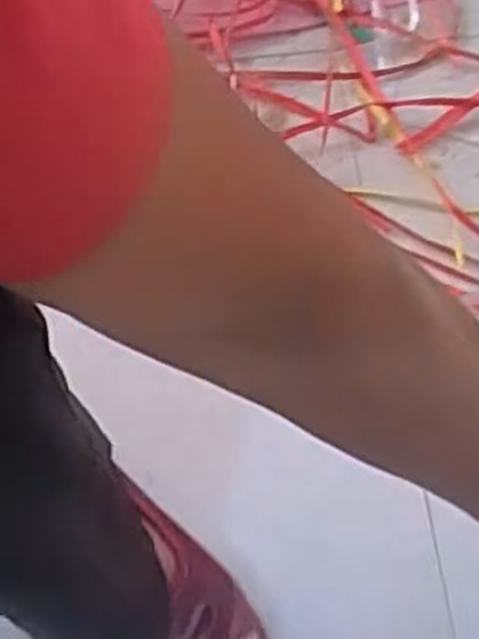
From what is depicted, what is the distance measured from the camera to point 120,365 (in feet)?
2.160

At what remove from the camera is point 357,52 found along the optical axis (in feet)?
2.584

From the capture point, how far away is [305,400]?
0.308 meters

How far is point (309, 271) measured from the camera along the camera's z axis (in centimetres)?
26.2

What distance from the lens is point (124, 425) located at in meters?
0.648

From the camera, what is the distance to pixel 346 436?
1.077 ft

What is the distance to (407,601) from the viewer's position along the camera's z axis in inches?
22.84

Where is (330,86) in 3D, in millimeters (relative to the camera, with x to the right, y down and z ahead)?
(79, -202, 767)

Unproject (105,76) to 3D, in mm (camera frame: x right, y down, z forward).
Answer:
(-28, -51, 186)

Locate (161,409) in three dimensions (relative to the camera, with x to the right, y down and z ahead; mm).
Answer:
(-53, 59, 647)

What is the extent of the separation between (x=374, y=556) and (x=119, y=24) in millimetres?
466

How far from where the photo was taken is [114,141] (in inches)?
7.54

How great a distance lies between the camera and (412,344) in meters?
0.288
